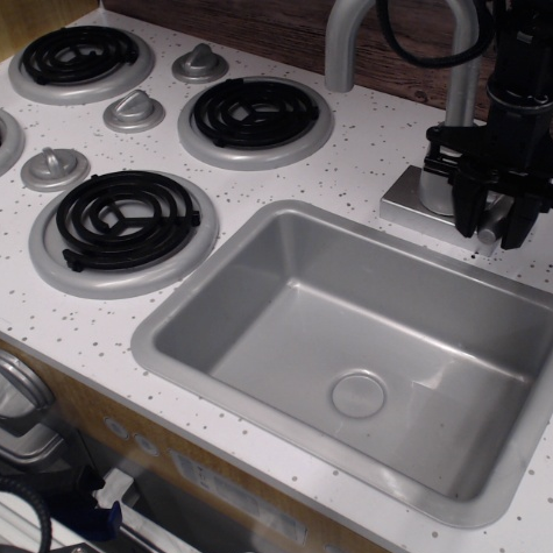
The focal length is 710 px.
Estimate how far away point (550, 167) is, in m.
0.409
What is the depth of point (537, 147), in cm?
41.6
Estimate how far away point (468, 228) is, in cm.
46.0
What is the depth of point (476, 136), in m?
0.428
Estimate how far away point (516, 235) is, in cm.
44.2
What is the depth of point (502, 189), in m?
0.434
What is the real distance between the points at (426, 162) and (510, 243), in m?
0.074
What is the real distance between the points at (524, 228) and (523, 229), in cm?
0.1
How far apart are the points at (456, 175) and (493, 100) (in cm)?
6.0
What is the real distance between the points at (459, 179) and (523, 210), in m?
0.043
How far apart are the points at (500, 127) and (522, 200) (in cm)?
4.9
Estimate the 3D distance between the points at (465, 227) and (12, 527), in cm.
30.7
